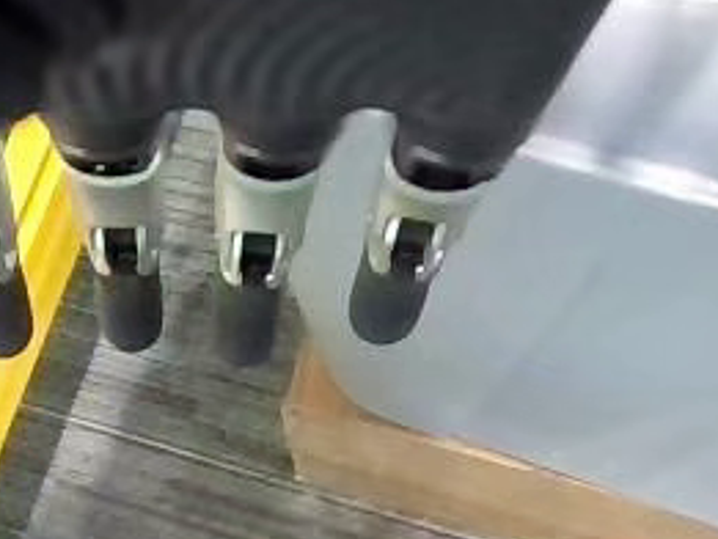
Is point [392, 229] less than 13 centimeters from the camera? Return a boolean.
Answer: false
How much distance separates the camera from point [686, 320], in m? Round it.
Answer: About 0.26 meters.
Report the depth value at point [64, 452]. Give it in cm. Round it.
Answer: 59 centimeters from the camera.
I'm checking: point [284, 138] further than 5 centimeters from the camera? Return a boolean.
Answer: true
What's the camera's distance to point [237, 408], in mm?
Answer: Estimated at 609 millimeters.
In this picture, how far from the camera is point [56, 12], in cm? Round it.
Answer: Its depth is about 6 centimeters.
